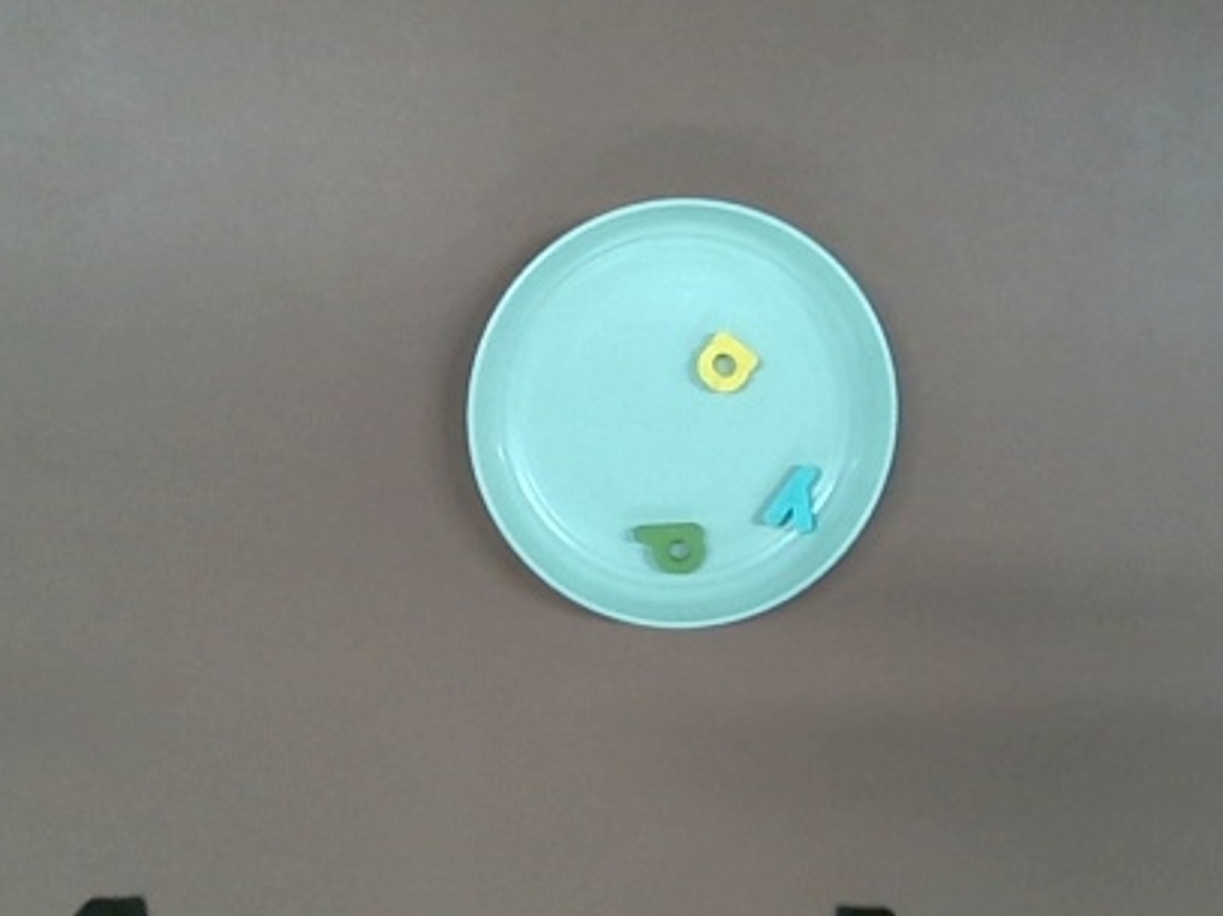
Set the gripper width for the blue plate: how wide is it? ~19.9 cm
